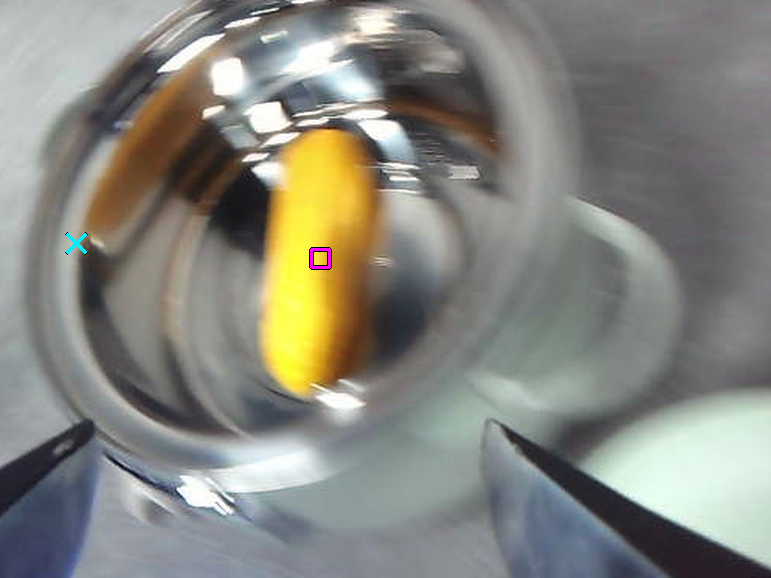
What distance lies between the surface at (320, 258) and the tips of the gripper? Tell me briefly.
184 millimetres away.
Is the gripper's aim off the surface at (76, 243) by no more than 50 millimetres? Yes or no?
No
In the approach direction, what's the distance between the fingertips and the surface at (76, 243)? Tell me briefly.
It's 197 millimetres.
